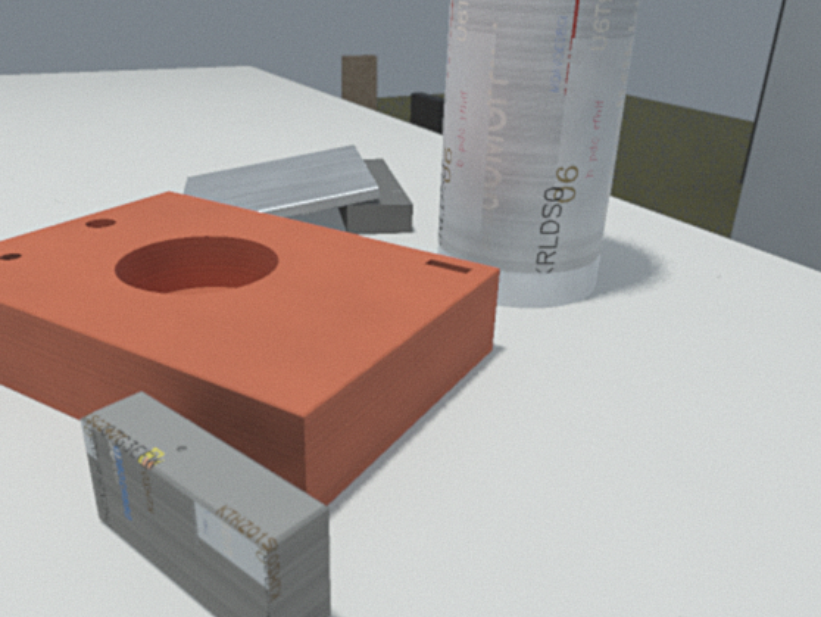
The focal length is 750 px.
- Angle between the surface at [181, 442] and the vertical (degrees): 90°
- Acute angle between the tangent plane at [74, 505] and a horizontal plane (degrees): 0°
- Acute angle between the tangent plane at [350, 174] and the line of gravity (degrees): 79°
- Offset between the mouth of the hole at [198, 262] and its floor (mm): 20 millimeters
